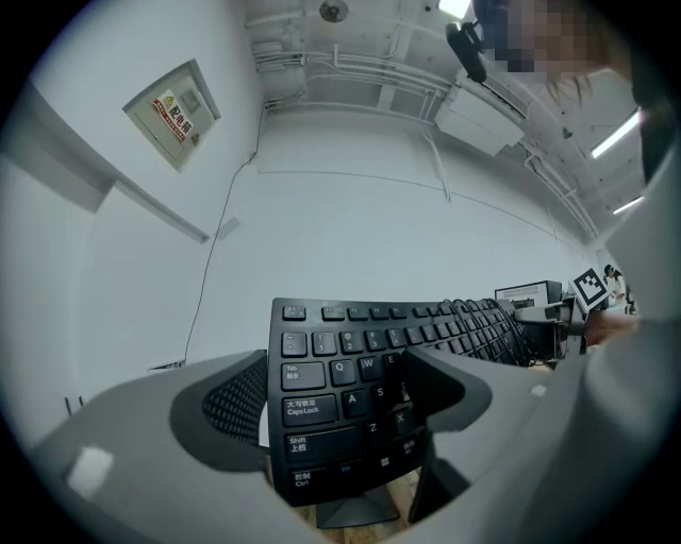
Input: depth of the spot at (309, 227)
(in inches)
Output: 12.9 in
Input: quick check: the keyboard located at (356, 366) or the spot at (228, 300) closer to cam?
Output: the keyboard located at (356, 366)
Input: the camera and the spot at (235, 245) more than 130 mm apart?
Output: yep
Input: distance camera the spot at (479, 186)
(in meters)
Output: 0.482 m
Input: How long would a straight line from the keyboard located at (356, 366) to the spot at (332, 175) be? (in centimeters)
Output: 38.8 cm
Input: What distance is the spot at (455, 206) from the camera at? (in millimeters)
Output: 427 mm
